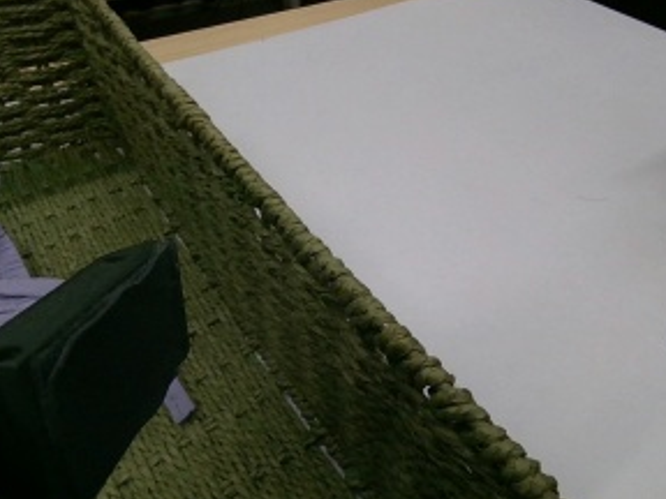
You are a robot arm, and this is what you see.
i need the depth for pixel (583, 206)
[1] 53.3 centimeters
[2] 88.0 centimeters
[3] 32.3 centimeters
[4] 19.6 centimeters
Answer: 3
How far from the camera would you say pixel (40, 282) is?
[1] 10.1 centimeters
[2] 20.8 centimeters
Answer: 2
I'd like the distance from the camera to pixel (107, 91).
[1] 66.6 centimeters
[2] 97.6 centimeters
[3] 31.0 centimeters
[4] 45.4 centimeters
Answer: 3
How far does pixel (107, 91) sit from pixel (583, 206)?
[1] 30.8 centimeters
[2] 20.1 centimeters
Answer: 1
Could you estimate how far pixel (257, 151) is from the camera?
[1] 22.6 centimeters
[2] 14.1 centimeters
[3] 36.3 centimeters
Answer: 3
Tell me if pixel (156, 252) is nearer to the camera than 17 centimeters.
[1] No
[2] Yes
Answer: 2
